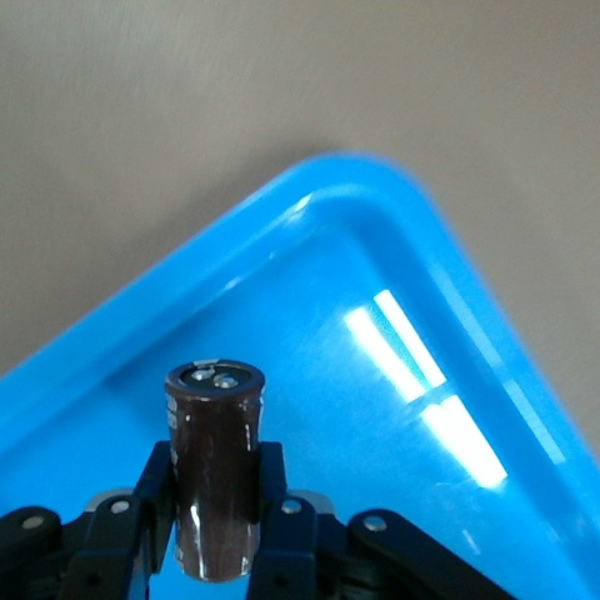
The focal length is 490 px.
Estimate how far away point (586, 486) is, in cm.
17.9
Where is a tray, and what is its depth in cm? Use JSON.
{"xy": [411, 406], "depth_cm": 20.5}
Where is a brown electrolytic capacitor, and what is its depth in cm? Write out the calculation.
Pixel: (211, 394)
Endpoints: (174, 470), (256, 470)
Apparent size = 256 − 174 = 82 px
Real size ≈ 2.4 cm
Distance = focal length × real size ÷ apparent size = 490 × 2.4 ÷ 82 = 14.3 cm
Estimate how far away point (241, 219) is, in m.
0.163
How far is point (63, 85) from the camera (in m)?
0.188
